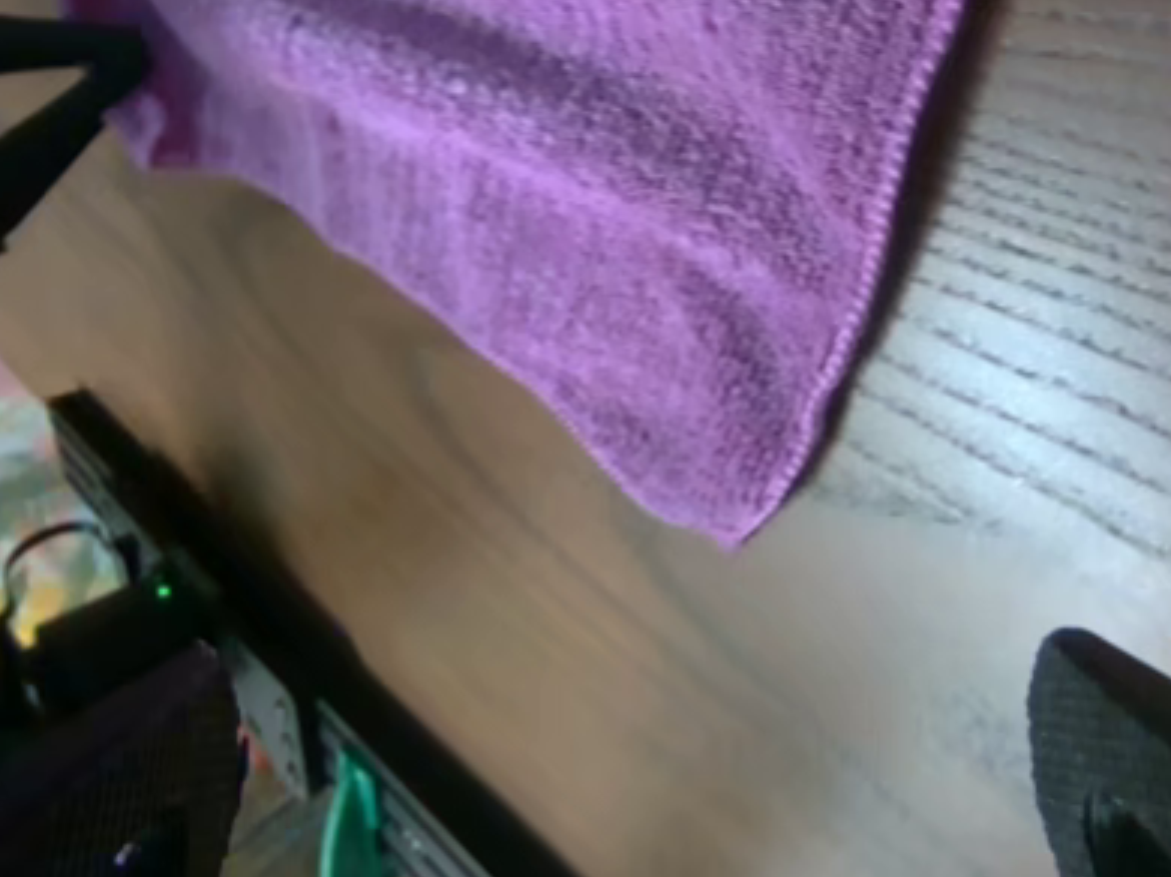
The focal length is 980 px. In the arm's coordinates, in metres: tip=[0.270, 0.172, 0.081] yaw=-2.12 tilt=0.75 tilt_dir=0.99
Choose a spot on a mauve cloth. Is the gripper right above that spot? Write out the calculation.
Mauve cloth: pixel (550, 43)
Going straight down, the gripper lands at: (1025, 396)
Error right in the image ≈ -0.111 m
Error up in the image ≈ 0.048 m
Image right, in the arm's axes = (cos(yaw), sin(yaw)) = (cos(-2.12), sin(-2.12)) = (-0.522, -0.853)
Image up, in the arm's axes = (-sin(yaw), cos(yaw)) = (0.853, -0.522)
Move = error right × image right + error up × image up = -0.111 × (-0.522, -0.853) + 0.048 × (0.853, -0.522) = (0.099, 0.070) m
New position = tip + move = (0.270, 0.172) + (0.099, 0.070) = (0.369, 0.242) m
Length of the move = √(0.099² + 0.070²) = 0.121 m
Lined up (within 0.02 m)? 0.121 ≥ 0.02, so no
